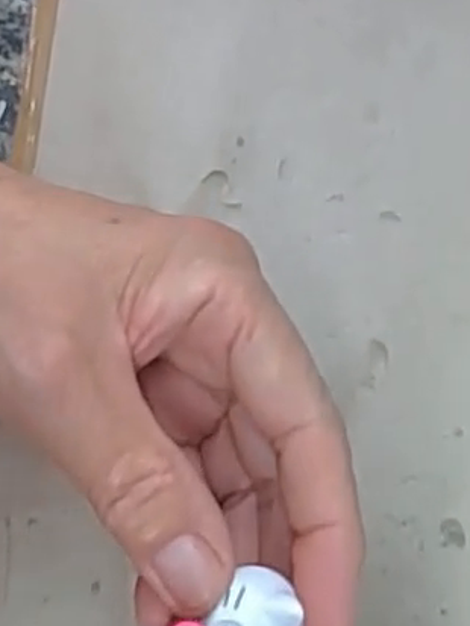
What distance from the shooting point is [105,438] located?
0.183 metres

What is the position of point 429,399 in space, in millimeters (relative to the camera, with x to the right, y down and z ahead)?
(55, 24, 253)

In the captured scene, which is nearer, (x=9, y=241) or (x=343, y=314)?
(x=9, y=241)

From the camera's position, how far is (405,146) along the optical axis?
0.893 ft

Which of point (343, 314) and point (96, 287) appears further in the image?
point (343, 314)

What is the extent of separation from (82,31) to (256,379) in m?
0.143

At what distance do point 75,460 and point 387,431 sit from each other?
100mm

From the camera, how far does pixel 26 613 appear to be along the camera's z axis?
246mm

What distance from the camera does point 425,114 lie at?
0.275 meters

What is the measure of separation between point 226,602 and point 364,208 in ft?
0.416

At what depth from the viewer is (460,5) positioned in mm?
283

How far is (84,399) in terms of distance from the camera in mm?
182

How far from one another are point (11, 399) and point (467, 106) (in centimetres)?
17.1

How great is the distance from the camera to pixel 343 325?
0.843 ft

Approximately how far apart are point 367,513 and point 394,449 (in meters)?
0.018

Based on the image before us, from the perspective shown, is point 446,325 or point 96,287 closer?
point 96,287

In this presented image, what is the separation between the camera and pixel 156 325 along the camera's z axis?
19.2cm

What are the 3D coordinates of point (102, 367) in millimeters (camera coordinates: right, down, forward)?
(-26, 10, 183)

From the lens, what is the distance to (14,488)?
253 millimetres

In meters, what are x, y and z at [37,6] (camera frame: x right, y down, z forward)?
(-0.064, -0.099, 0.285)

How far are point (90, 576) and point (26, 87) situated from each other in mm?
145
